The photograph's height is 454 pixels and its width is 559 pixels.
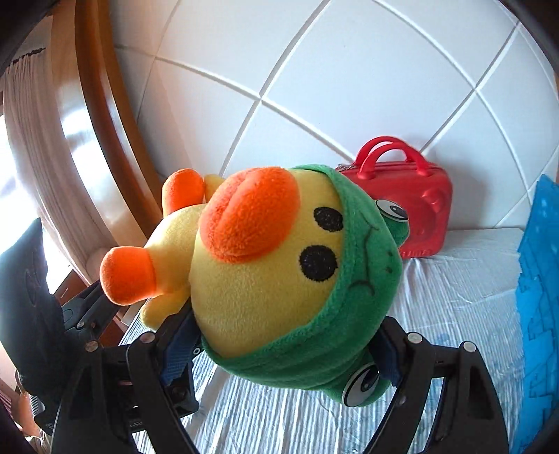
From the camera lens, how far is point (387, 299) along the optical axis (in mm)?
75

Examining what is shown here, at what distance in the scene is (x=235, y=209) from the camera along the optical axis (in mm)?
77

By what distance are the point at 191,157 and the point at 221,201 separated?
67.0 centimetres

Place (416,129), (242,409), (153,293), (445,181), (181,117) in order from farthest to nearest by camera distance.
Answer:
(181,117) → (416,129) → (445,181) → (242,409) → (153,293)

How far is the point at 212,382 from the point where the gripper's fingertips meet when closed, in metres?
0.39

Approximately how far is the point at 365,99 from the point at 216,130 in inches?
16.85

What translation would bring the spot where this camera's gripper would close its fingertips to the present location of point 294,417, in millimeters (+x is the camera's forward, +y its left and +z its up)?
(151, -26, -285)

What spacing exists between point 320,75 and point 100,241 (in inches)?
64.11

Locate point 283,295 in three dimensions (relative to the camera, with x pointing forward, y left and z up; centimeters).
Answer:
(7.2, -0.2, -2.0)

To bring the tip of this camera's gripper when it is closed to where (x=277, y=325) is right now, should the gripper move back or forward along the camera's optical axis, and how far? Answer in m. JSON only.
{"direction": "back", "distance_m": 0.057}

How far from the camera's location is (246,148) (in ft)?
1.92

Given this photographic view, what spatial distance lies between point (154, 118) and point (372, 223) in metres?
0.79

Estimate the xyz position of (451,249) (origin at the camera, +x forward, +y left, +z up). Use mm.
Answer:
(469, -492, -36)

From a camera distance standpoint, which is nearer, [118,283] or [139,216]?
[118,283]

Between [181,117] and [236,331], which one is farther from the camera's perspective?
[181,117]

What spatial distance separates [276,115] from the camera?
50.3 centimetres

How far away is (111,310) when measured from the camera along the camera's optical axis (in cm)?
12.6

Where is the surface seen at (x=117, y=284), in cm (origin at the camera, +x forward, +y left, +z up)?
(9.0, 8.7, -2.6)

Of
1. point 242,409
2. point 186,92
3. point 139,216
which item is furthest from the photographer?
point 139,216

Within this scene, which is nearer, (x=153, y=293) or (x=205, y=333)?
(x=205, y=333)

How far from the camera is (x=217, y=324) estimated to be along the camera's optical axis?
79 millimetres

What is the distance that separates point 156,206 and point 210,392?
0.62 metres

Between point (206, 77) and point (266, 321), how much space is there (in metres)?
0.65

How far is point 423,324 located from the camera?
1.142 ft

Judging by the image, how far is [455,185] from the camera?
0.46 metres

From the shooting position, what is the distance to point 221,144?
23.31 inches

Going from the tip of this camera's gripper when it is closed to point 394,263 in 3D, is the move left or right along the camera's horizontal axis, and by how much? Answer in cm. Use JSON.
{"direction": "right", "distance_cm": 4.6}
